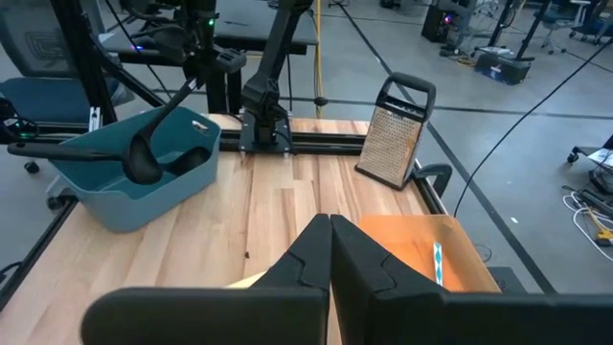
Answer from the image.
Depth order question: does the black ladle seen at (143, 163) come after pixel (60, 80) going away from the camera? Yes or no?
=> No
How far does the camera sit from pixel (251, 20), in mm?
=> Looks like 1214 mm.
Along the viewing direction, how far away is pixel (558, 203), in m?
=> It's 2.12 m away.
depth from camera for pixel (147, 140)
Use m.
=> Around 0.56 m.
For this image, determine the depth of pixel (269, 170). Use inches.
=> It's roughly 29 in from the lens.
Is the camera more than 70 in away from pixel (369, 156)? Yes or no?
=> No
